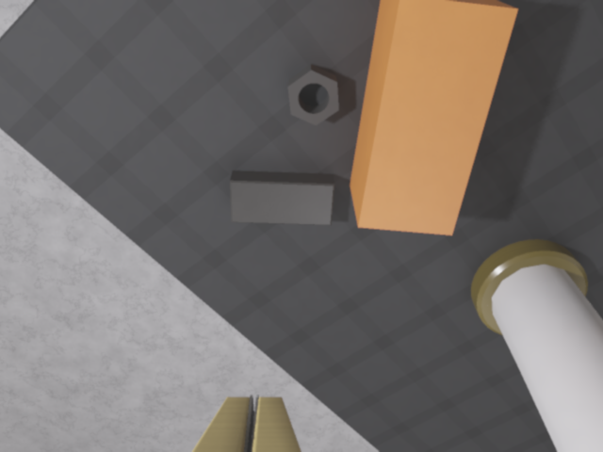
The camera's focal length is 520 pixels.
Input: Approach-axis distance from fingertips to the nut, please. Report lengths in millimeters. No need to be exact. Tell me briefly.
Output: Something like 267 mm.
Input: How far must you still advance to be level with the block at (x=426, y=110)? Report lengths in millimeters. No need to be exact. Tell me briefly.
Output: Around 216 mm forward.
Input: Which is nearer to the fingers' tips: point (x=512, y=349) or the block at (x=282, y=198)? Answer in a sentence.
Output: That would be the block at (x=282, y=198).
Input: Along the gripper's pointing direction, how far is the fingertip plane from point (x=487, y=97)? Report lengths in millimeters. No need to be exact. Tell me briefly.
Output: 216 mm from the fingertips.
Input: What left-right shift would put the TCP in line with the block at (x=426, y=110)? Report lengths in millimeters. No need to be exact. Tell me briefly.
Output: Best guess: 80 mm right.
